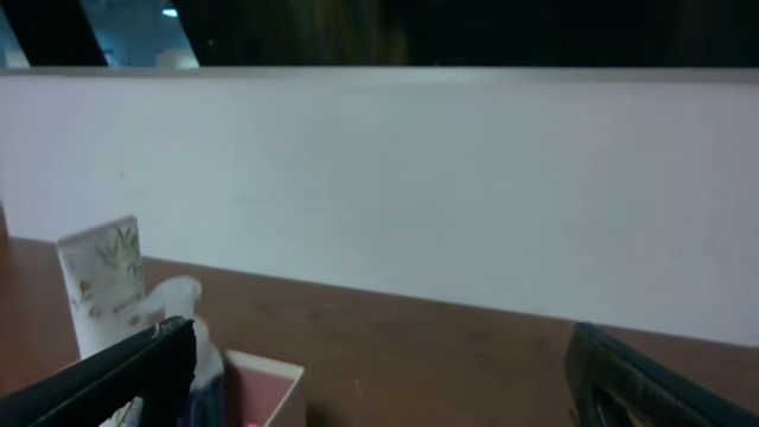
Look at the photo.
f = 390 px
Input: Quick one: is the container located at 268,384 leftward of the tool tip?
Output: Yes
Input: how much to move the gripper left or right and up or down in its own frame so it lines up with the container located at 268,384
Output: 9.5 cm left, then 20.6 cm down
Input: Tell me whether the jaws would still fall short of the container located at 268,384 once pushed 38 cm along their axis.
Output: No
